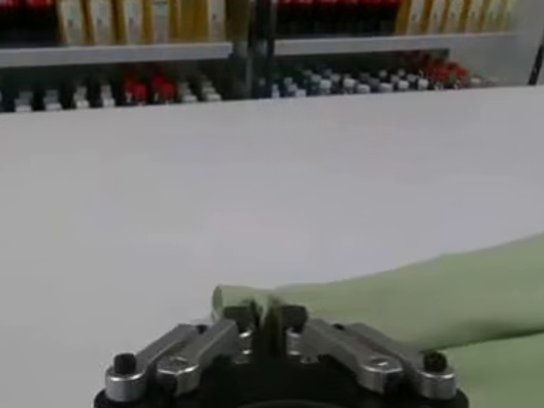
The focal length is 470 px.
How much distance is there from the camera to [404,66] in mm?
1704

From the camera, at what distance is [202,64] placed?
1.475 metres

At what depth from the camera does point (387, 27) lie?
57.27 inches

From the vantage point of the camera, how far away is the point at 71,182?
1.248 feet

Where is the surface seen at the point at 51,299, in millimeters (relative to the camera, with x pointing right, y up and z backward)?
(-128, -55, -263)

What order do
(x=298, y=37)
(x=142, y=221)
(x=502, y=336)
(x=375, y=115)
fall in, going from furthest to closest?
(x=298, y=37), (x=375, y=115), (x=142, y=221), (x=502, y=336)

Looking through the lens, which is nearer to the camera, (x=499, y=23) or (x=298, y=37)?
(x=298, y=37)

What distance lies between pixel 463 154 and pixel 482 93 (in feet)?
0.833

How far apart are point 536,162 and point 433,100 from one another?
0.627ft

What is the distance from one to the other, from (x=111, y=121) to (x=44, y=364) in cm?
33.0

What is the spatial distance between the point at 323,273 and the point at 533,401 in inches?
5.06

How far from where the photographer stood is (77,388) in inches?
8.48

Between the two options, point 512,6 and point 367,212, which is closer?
point 367,212

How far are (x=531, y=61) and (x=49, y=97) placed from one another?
1.514 meters

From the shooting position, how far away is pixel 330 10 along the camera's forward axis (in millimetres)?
1350

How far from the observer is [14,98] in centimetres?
120.1

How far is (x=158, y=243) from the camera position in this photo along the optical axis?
31.9 cm

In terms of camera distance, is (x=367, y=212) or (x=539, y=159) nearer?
(x=367, y=212)

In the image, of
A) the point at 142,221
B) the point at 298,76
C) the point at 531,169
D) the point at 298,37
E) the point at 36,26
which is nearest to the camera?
the point at 142,221

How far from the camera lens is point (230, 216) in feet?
1.171

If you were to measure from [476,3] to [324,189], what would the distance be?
139.4 cm

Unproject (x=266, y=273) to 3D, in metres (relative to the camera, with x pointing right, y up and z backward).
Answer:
(-0.004, -0.045, -0.303)

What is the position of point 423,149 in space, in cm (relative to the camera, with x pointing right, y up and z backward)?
(15.8, 5.7, -50.4)
